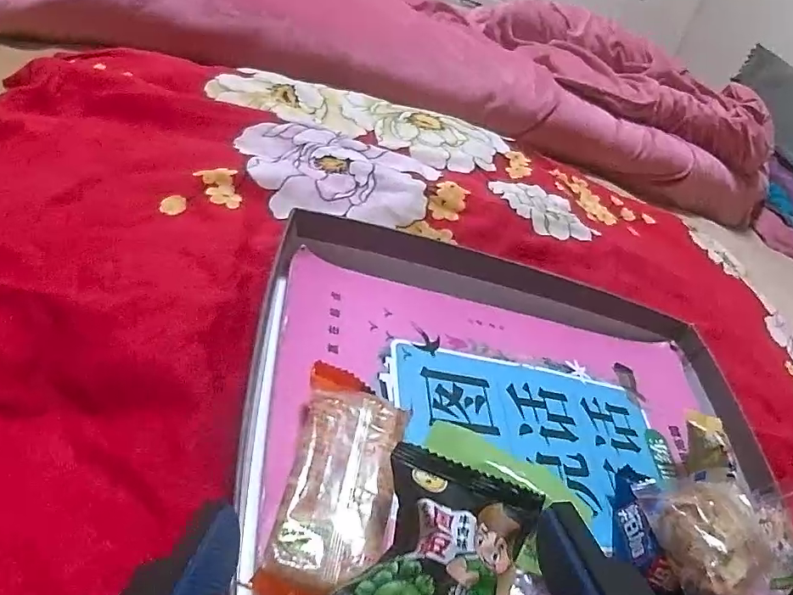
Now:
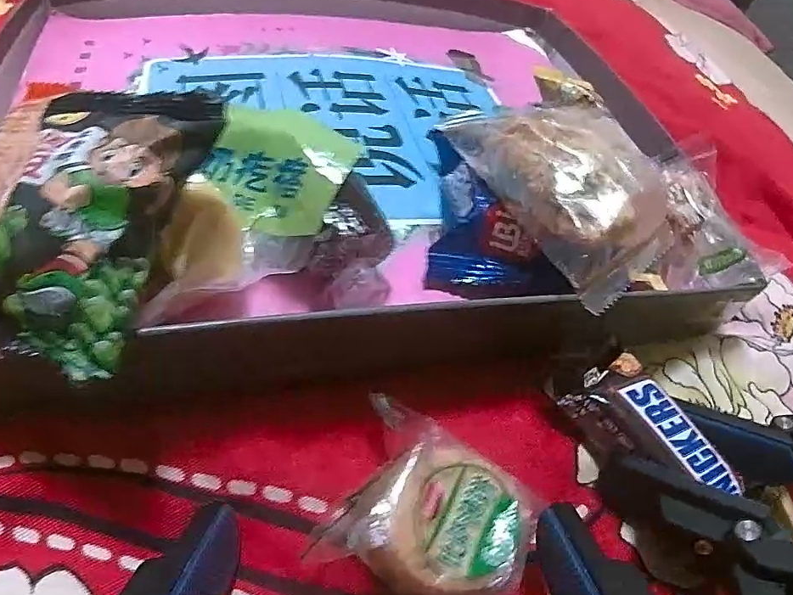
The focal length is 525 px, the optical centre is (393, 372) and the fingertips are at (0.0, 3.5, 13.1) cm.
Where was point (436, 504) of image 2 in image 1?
out of view
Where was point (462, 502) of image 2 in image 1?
out of view
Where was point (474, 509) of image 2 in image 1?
out of view
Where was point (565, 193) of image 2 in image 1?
[711, 564]
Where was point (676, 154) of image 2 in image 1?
[772, 488]
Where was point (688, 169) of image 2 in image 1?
[779, 507]
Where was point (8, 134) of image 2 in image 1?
[322, 428]
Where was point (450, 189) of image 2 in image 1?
[623, 526]
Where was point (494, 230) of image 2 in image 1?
[654, 571]
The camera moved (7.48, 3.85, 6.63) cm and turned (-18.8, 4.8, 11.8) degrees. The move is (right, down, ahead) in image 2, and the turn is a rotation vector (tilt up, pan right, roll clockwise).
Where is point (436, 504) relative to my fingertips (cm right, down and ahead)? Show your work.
Same point in image 1: out of view, so can't triangulate
Estimated depth ≈ 10.9 cm
Right of the camera = (x - centre x) × depth / focal length = (436 - 393) × 10.9 / 525 = 0.9 cm
Down from the camera = (y - centre y) × depth / focal length = (504 - 372) × 10.9 / 525 = 2.7 cm
Offset = (right, down, depth) - fingertips = (0.9, 2.7, 10.9) - (0.0, 3.5, 13.1) = (0.9, -0.8, -2.2) cm
Between the fingers? maybe
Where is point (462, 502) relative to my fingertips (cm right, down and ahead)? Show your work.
Same point in image 1: out of view, so can't triangulate
Estimated depth ≈ 11.2 cm
Right of the camera = (x - centre x) × depth / focal length = (462 - 393) × 11.2 / 525 = 1.5 cm
Down from the camera = (y - centre y) × depth / focal length = (502 - 372) × 11.2 / 525 = 2.8 cm
Offset = (right, down, depth) - fingertips = (1.5, 2.8, 11.2) - (0.0, 3.5, 13.1) = (1.5, -0.7, -1.9) cm
Between the fingers? maybe
